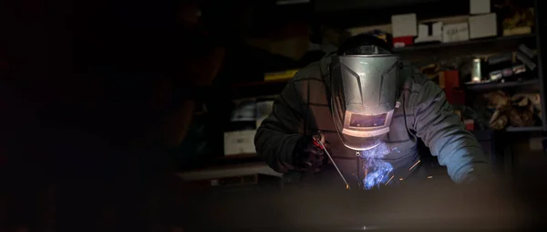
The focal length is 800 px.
Can you estimate how long the welding helmet near (364, 94) is? I need it in m. Answer: 0.31
What's the physical length of the dark visor lens near (367, 120)? I need it in m. Answer: 0.11
Width across the welder near (366, 121), please. I need it in m. Answer: 0.64
Planning a pinch grasp: is the welding helmet near (364, 94) narrower than the 0.3 meters finger gap? Reply YES or NO. Answer: YES.
